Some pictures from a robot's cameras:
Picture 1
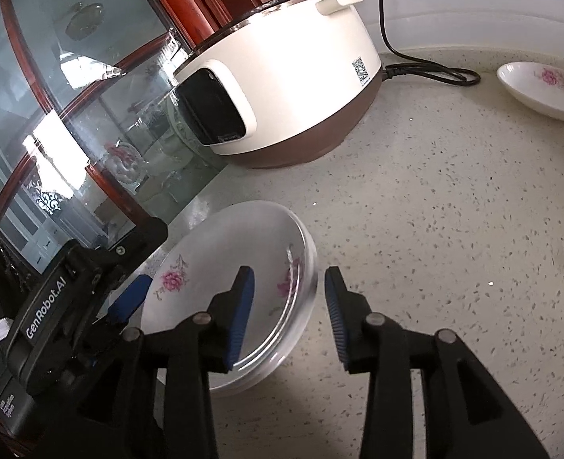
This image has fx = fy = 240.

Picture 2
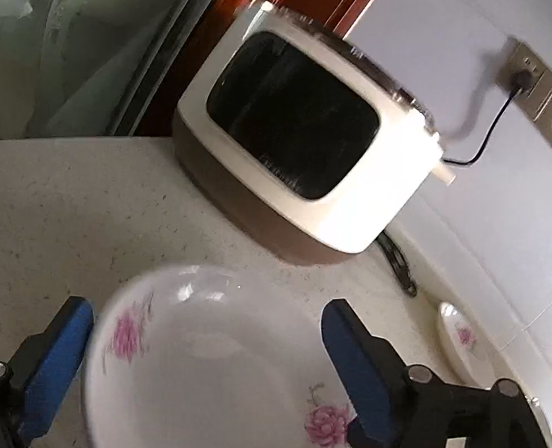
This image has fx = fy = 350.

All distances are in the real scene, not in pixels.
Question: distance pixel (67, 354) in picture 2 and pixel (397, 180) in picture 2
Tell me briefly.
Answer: 22.7 centimeters or so.

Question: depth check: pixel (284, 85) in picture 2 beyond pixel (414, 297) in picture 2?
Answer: nope

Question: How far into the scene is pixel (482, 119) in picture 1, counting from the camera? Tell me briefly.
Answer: Roughly 16.6 centimeters.

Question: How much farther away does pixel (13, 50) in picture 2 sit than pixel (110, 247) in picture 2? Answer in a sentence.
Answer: That's about 6.6 centimeters.

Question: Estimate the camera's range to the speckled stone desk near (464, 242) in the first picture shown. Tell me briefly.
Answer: Roughly 12.4 centimeters.

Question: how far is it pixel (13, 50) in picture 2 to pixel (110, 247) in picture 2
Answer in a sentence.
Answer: I'd say 26.5 centimeters.

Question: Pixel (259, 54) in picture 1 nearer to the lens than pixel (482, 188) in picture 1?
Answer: nope

